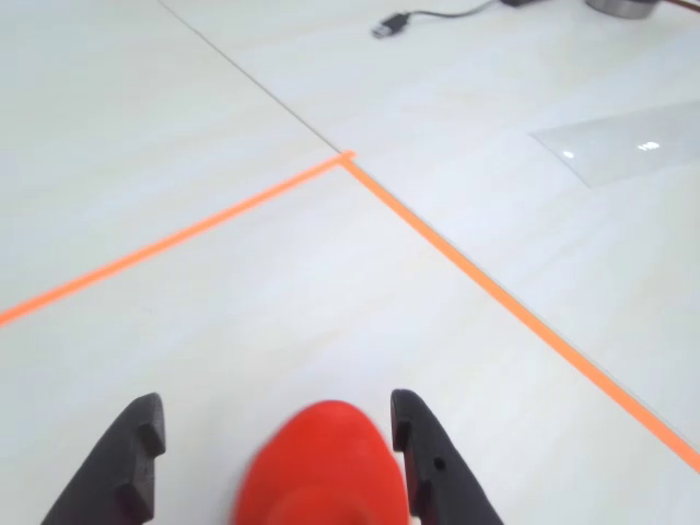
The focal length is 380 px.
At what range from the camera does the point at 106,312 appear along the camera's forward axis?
0.203 m

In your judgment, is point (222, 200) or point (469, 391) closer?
point (469, 391)

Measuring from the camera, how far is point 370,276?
234 millimetres

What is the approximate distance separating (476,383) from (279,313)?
0.109m

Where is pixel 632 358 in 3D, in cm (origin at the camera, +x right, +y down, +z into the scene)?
(17.5, 4.0, 21.2)

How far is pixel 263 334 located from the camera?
0.202 meters

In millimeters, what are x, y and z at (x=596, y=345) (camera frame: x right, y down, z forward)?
(157, 33, 216)

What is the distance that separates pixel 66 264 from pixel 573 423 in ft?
0.923

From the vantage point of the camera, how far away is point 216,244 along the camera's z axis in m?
0.238

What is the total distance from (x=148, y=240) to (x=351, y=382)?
0.151 meters

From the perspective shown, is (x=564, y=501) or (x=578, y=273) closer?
(x=564, y=501)

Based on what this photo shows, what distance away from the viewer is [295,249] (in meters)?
0.242

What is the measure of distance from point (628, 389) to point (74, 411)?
0.893 feet

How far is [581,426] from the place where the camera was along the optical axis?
0.605ft

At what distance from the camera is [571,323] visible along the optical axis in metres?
0.225

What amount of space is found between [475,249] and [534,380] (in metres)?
0.093

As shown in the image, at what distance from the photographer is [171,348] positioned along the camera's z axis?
0.192m

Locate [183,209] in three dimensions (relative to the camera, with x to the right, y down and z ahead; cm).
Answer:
(-9.1, -5.2, 25.3)

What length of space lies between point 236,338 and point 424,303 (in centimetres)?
11.1

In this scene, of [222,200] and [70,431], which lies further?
[222,200]

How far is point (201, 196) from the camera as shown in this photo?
26.2 cm
